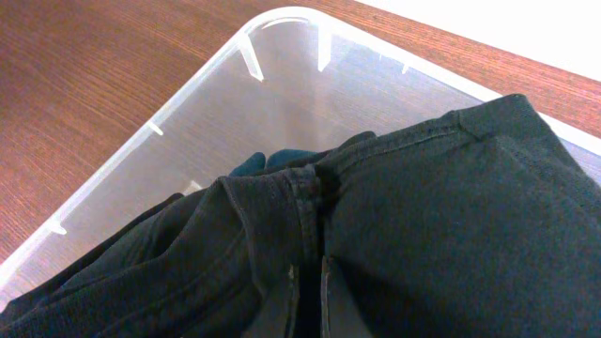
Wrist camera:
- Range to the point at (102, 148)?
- 0.292 m.
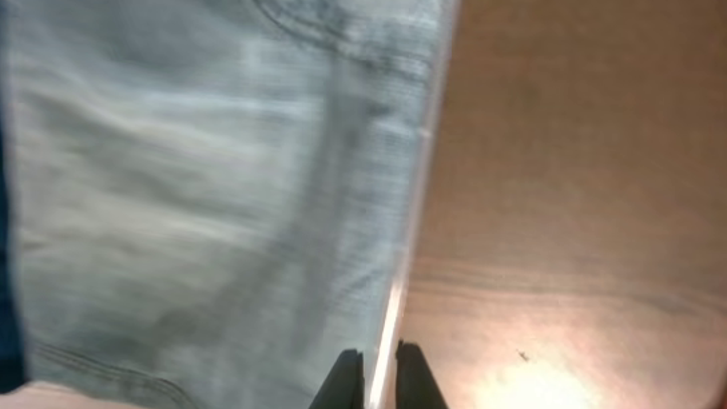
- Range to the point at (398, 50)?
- 0.293 m.
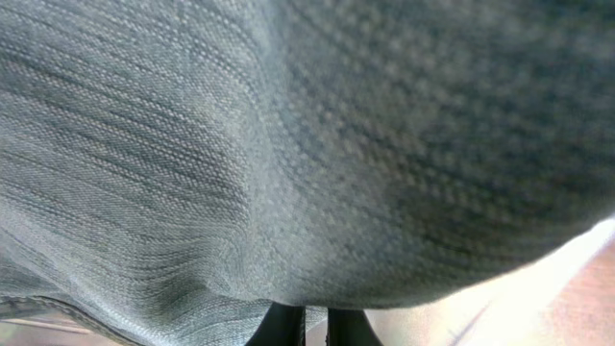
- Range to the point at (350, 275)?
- 0.082 m.
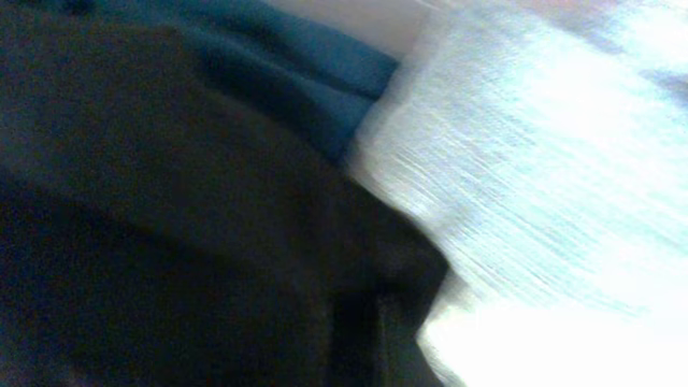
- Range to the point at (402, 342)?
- 0.069 m.
